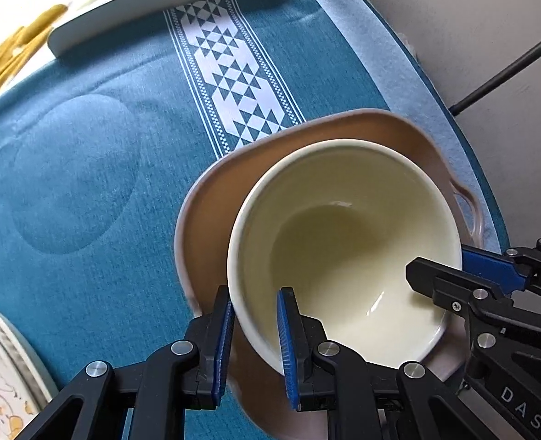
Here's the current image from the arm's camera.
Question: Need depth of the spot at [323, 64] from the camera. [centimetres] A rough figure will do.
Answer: I'd estimate 19 centimetres.

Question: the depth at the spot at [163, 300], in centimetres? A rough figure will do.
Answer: I'd say 15 centimetres.

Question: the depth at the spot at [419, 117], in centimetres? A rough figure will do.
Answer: 16 centimetres.

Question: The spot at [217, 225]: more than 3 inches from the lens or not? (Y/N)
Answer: Y

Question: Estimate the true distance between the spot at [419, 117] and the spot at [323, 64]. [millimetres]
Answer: It's about 85 millimetres.

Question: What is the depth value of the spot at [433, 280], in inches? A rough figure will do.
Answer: Roughly 4 inches from the viewpoint.

